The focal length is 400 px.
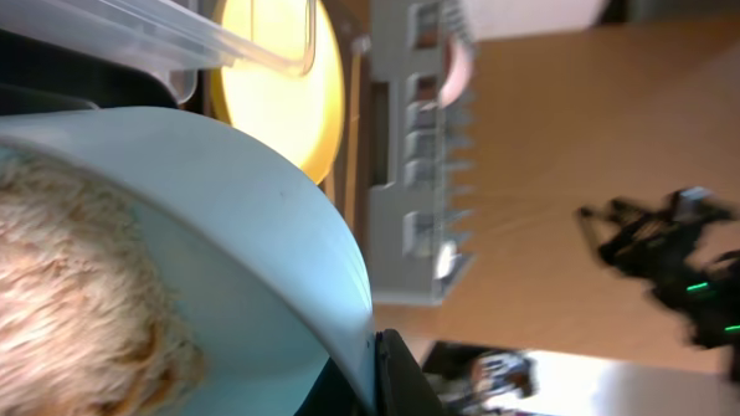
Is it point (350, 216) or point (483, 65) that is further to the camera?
point (483, 65)

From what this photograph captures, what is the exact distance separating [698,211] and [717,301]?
0.340ft

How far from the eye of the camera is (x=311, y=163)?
1.294 ft

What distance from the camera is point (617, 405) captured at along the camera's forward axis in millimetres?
1388

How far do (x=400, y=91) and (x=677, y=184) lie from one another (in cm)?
76.6

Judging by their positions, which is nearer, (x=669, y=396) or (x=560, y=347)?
(x=560, y=347)

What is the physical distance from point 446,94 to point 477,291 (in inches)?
26.57

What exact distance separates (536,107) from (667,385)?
105.6cm

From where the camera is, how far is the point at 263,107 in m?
0.329

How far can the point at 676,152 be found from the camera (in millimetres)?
919

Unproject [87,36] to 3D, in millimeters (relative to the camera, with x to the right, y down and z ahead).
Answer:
(-112, -68, 157)

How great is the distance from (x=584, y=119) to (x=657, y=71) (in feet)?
0.594

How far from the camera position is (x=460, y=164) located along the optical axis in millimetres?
1078

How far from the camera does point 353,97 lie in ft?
1.658

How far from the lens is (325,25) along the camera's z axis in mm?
391

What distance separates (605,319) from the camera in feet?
3.235

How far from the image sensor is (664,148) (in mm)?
925

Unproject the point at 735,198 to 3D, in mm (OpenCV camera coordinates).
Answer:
(806, -22, 888)

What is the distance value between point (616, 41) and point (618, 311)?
642 mm

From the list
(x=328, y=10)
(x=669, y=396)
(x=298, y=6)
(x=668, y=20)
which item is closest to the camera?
(x=298, y=6)

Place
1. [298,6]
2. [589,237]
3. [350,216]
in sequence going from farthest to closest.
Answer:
[589,237] > [350,216] > [298,6]

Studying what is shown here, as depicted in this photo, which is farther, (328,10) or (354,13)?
(354,13)

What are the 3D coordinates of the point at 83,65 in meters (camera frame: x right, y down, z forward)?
(-0.130, -0.065, 0.180)
